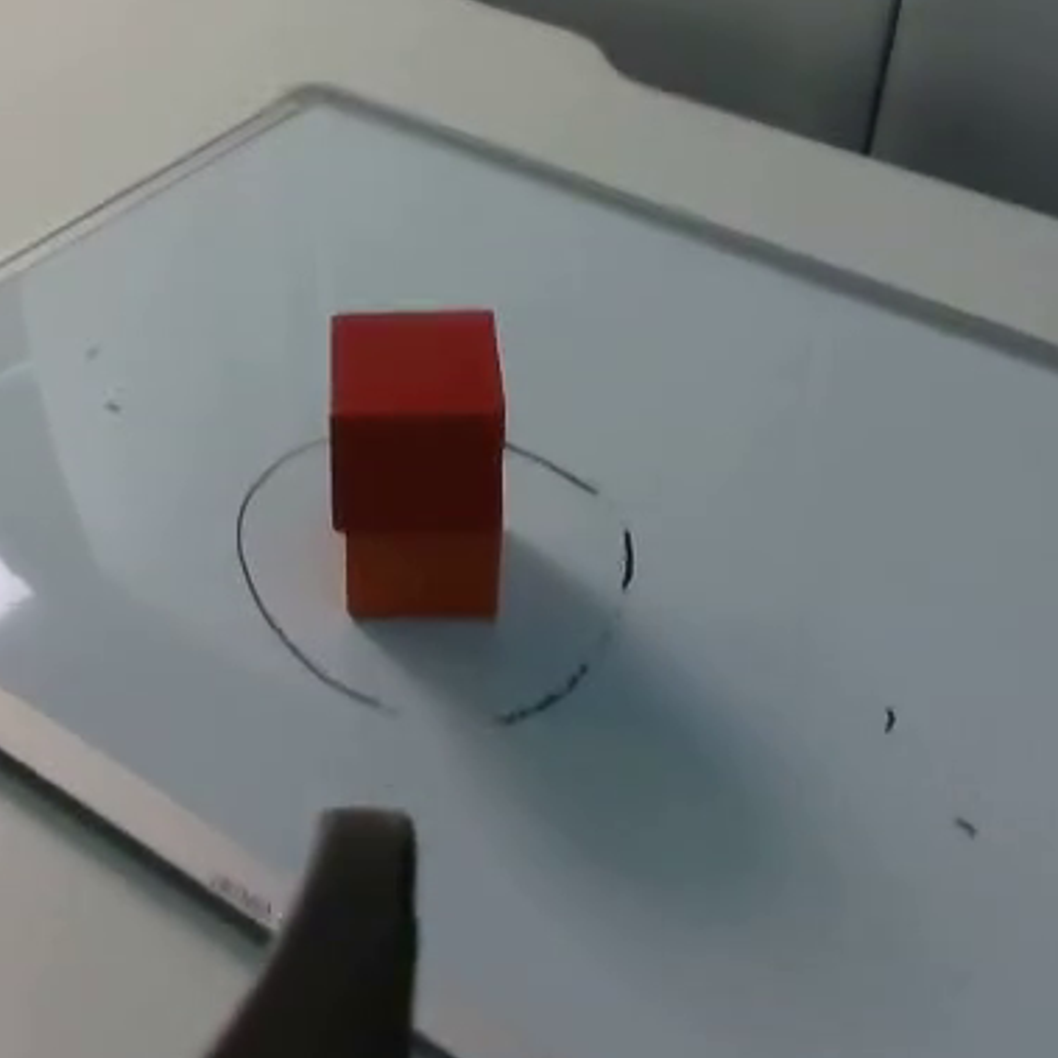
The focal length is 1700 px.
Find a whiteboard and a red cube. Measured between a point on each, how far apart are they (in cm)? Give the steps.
Whiteboard: at (824, 777), depth ~ 50.0 cm
Red cube: at (414, 372), depth ~ 49.0 cm
Offset in the image plane ~ 16.9 cm
Depth offset = 50.0 - 49.0 = 1.0 cm
Distance = sqrt(offset in the image plane**2 + depth offset**2) = sqrt(16.9**2 + 1.0**2) = 16.9 cm
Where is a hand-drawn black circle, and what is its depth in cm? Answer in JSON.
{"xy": [537, 676], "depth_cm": 53.0}
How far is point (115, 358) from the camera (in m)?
0.67
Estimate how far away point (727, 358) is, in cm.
66.2
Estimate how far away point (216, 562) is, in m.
0.57
